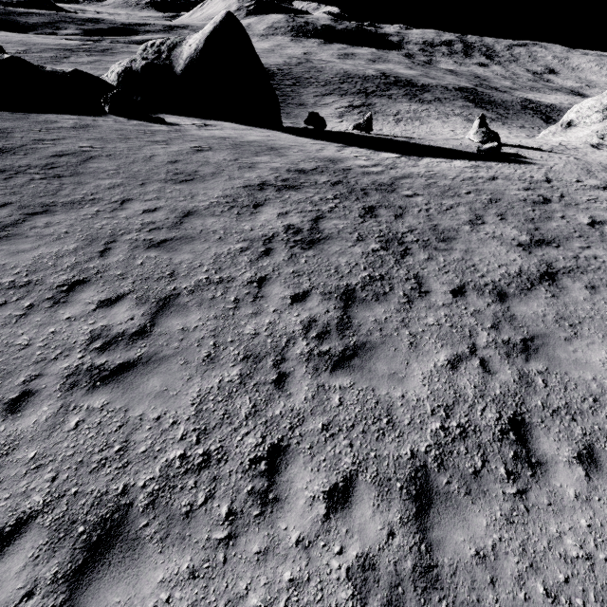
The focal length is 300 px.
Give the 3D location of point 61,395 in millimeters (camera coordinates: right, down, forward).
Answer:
(-3911, 1492, 4898)

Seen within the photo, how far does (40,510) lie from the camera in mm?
3785

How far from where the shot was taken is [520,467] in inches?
185

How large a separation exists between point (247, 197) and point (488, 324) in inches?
332

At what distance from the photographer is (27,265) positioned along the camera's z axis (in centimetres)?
708

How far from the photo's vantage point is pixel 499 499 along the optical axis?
4324 millimetres

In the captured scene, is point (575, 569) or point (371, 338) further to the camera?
point (371, 338)

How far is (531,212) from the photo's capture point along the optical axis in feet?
39.3

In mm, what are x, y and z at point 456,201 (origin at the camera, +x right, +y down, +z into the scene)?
(6190, -4120, 12266)

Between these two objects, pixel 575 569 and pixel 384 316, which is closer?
pixel 575 569

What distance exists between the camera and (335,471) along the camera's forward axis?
4.41 metres

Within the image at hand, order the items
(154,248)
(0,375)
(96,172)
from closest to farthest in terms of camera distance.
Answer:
1. (0,375)
2. (154,248)
3. (96,172)

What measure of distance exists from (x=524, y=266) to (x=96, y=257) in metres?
11.8

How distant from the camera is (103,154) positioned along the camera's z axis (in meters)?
12.2

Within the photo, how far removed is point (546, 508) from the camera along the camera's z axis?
14.1 ft

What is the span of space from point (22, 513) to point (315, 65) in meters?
84.3

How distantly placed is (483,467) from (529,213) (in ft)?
36.8

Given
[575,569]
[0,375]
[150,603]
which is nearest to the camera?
[150,603]

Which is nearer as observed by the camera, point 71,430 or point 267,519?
point 267,519

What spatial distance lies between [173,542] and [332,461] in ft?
7.36

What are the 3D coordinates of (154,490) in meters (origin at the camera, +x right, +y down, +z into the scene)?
(-1.99, 2.50, 4.04)

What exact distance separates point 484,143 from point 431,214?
18048 mm

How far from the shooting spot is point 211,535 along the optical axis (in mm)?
3750
